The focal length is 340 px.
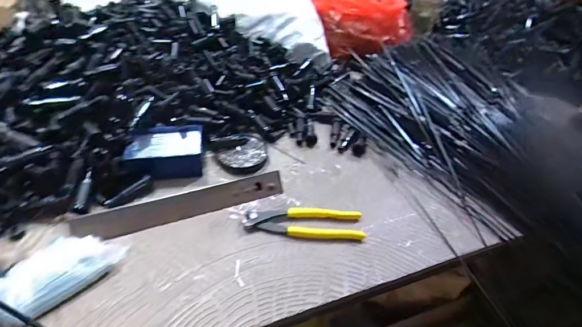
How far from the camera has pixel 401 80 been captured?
0.68 m

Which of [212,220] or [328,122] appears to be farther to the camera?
[328,122]

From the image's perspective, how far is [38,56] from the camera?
0.54m

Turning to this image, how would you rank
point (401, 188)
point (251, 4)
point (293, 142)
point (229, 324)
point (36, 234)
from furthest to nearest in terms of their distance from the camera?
point (251, 4)
point (293, 142)
point (401, 188)
point (36, 234)
point (229, 324)

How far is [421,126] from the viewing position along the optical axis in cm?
60.9

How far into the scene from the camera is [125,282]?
0.40 m

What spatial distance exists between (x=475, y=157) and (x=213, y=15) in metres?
0.57

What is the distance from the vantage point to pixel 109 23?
1.937ft

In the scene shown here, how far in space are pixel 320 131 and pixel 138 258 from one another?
1.219 ft

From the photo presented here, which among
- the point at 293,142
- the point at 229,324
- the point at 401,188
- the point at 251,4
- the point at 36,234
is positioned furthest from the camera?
the point at 251,4

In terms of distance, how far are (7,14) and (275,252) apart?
797mm

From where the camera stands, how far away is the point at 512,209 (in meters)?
0.53

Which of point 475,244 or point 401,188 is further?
point 401,188

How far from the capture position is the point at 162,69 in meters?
0.59

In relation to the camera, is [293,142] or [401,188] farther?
[293,142]

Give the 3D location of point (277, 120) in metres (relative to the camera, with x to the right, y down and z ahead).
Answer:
(-0.026, -0.081, 0.632)

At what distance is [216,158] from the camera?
1.846 feet

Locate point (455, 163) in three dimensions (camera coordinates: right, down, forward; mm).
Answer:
(285, 0, 584)

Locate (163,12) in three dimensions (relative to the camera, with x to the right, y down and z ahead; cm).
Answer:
(-24.1, -28.6, 63.6)

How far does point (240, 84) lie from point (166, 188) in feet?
0.81

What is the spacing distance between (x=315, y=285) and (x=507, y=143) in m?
0.42

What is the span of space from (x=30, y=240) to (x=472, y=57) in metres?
0.88

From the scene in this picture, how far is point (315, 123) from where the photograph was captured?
64.5 centimetres
